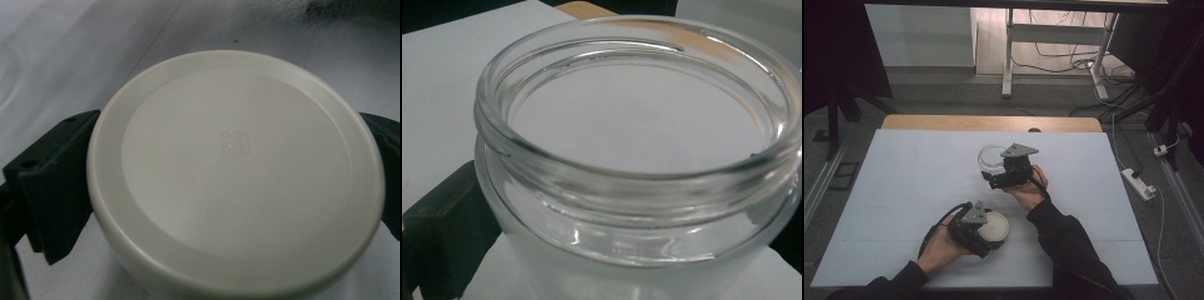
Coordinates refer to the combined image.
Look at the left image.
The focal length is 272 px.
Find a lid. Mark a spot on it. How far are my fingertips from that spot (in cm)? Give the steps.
Where the fingertips would meet: at (222, 138), depth ≈ 10.8 cm
Lid: at (235, 169), depth ≈ 7.3 cm
Ahead = object depth - fingertip depth = 7.3 - 10.8 = -3.5 cm
Right of the fingertips ≈ 0.2 cm
Down from the fingertips ≈ 1.0 cm
Total distance = √(ahead² + right² + down²) = √((-3.5)² + 0.2² + 1.0²) = 3.6 cm
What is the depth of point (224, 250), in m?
0.062
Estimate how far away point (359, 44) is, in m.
0.173
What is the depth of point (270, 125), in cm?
8.0
